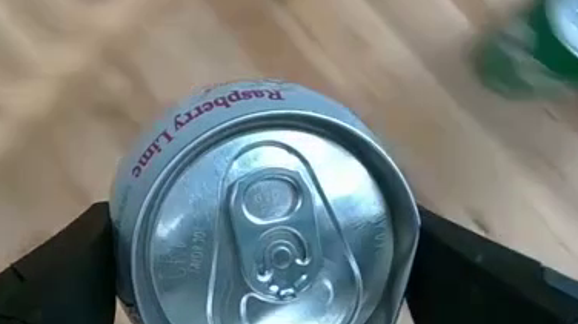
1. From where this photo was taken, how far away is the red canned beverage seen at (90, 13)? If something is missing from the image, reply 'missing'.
missing
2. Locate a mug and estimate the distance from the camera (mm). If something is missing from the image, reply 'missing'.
missing
